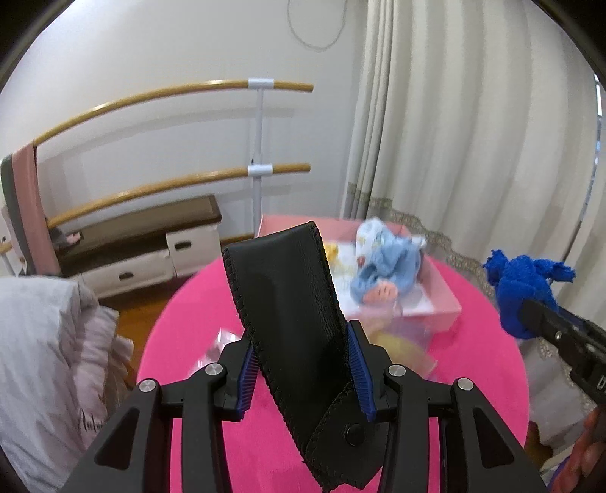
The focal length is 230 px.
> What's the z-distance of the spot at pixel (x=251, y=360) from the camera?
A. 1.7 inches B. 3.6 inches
B
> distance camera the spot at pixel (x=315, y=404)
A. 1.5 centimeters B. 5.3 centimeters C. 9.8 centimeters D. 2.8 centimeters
C
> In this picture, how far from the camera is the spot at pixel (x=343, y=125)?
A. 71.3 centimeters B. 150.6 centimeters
B
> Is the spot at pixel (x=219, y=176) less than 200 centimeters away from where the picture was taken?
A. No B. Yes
B
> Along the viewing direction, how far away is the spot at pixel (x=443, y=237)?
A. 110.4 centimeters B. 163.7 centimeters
A
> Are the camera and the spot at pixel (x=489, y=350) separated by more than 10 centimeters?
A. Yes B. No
A
